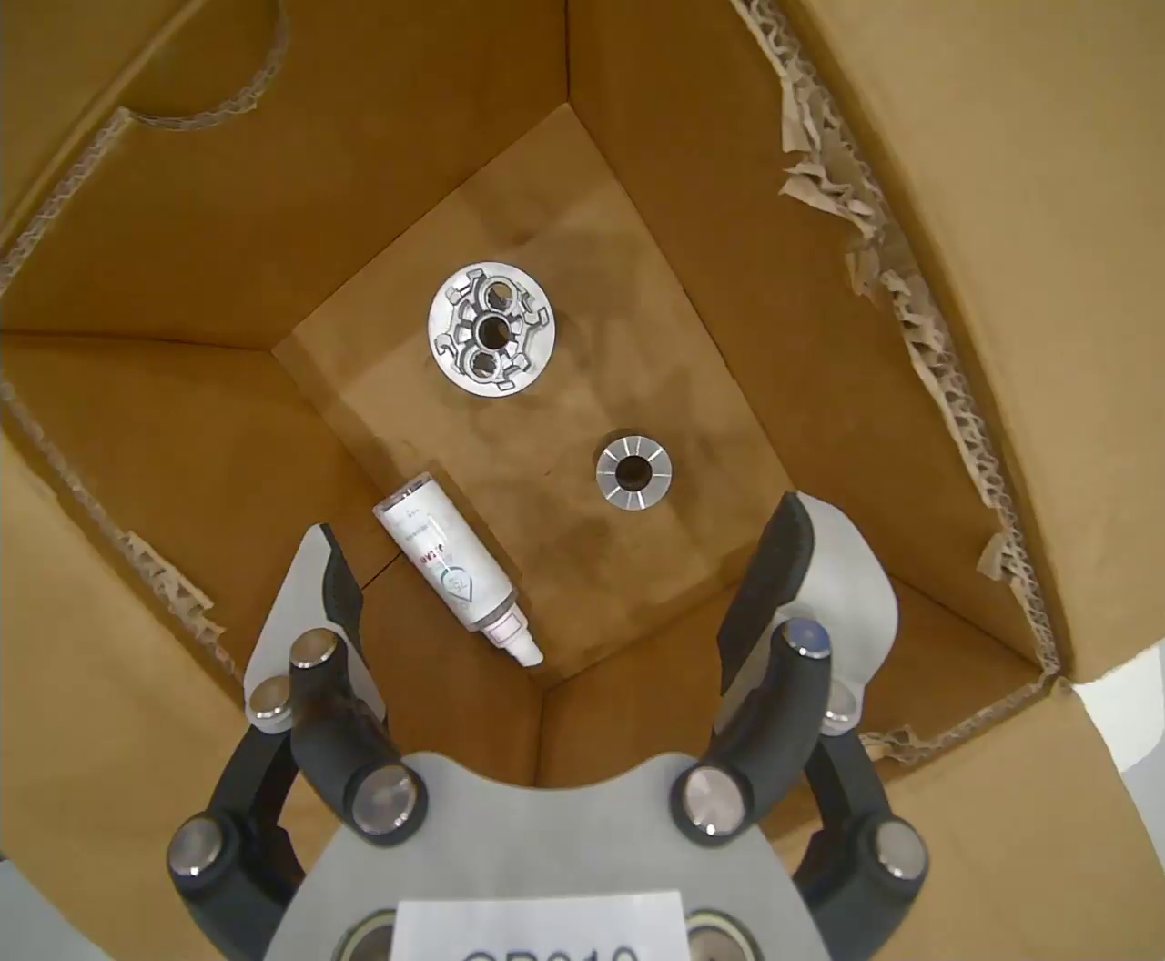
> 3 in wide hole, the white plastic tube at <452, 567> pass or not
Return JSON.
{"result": true}
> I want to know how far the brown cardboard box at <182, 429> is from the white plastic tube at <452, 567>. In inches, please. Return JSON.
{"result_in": 6}
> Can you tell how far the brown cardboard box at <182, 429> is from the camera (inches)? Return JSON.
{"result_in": 7}
